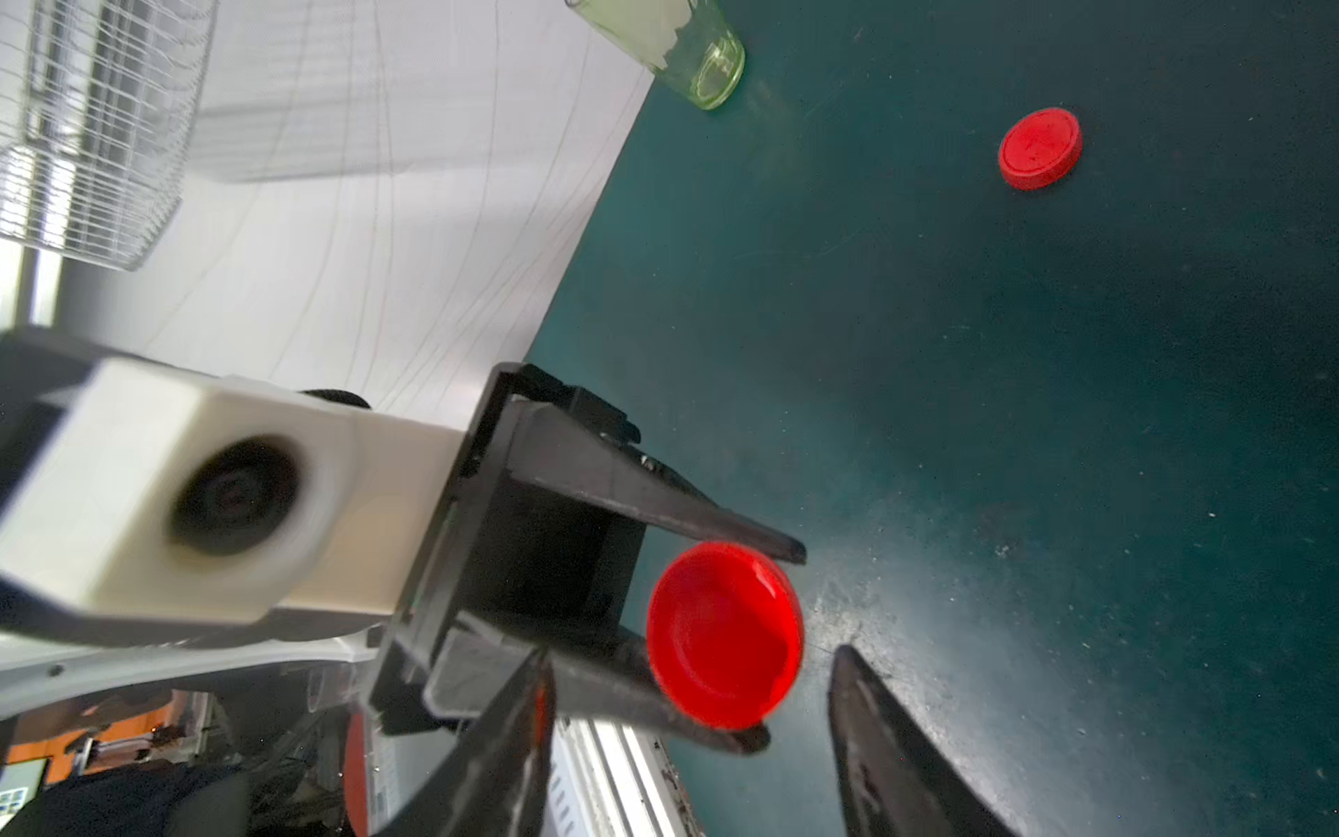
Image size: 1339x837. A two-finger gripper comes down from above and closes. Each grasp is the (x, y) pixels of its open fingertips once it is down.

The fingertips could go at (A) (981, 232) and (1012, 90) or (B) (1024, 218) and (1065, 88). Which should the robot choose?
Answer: B

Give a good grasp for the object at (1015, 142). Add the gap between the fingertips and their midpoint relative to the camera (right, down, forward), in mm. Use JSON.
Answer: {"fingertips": [[978, 181], [1111, 122]], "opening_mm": 55, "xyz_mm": [185, -122, 242]}

